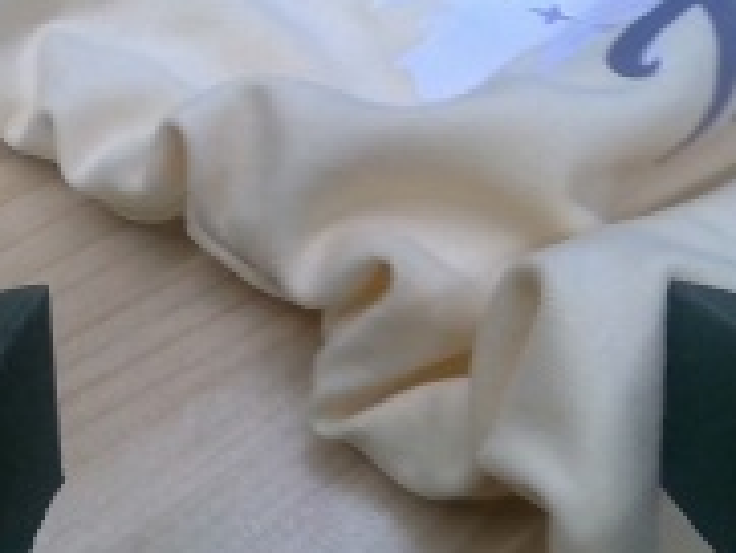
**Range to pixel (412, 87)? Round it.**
18cm

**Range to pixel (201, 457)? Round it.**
14cm

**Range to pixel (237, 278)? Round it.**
15cm

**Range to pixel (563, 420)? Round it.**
10cm

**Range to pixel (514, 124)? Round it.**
12cm

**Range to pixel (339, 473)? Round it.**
14cm

